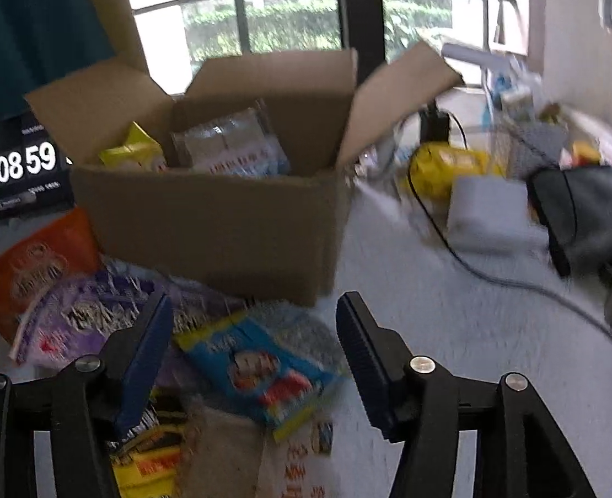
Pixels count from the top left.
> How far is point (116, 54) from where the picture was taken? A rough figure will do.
About 39 cm.
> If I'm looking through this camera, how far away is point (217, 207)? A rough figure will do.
I'd say 26 cm.
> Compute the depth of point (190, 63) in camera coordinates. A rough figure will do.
Close to 176 cm.
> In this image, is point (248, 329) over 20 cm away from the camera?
Yes.
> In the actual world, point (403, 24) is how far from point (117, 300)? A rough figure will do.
Close to 207 cm.
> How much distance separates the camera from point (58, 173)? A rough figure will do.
Point (58, 173) sits about 43 cm away.
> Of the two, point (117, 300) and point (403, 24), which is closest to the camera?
Point (117, 300) is closest.
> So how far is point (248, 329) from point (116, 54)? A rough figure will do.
About 44 cm.
